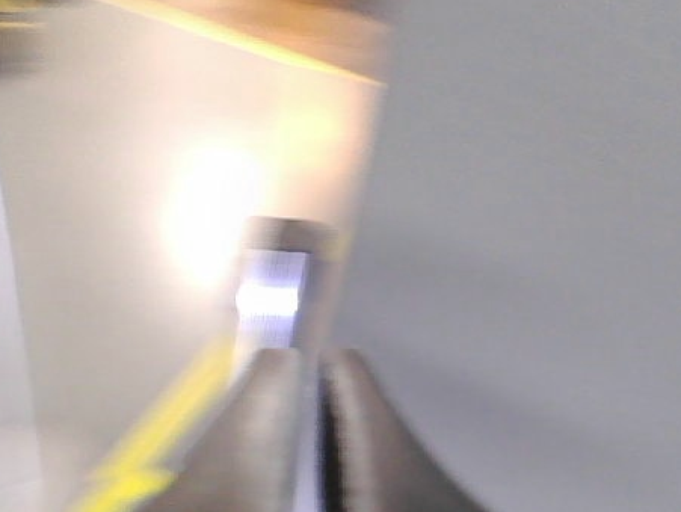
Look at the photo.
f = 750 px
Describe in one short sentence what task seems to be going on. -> The gripper seems to be reaching for or handling a shiny, dark-ended object, though the blur makes the exact task unclear.
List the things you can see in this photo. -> There are two blurry gripper fingers, a dark-ended object with a shiny pale face, a large plain grey surface, a pale surface with a bright glare, and some yellow strips.
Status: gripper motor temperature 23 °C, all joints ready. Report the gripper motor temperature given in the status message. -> The gripper motor temperature is 23 °C.
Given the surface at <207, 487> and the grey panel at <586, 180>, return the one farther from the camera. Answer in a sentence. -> In this photo, of the surface at <207, 487> and the grey panel at <586, 180>, the more distant one is the grey panel at <586, 180>.
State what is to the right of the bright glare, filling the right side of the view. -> A large plain grey surface
